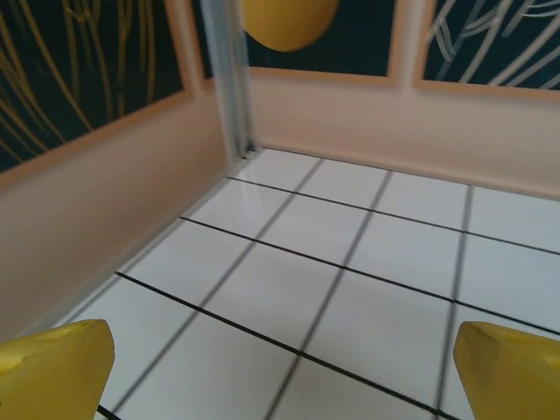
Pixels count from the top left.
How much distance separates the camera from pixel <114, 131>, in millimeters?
395 millimeters
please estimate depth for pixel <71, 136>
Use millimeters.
353 millimeters
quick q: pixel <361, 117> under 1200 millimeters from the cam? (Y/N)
Y
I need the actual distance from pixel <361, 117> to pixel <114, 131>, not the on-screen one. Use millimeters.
327 millimeters
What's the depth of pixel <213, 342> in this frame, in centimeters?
27.9 centimeters
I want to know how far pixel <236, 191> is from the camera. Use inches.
18.1 inches
